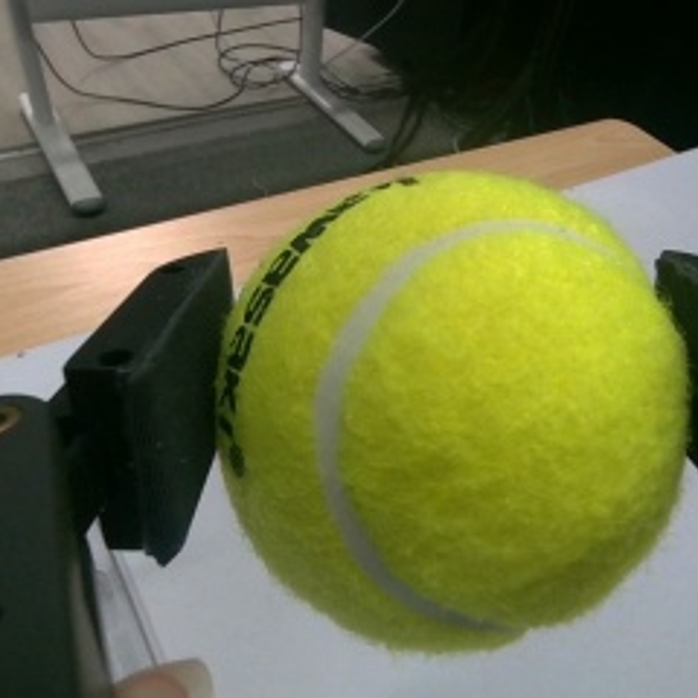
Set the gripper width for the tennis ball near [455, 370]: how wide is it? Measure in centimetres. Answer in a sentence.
Measured across, the tennis ball near [455, 370] comes to 5.4 cm.

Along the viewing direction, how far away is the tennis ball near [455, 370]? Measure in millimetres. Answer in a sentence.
The camera is separated from the tennis ball near [455, 370] by 59 mm.

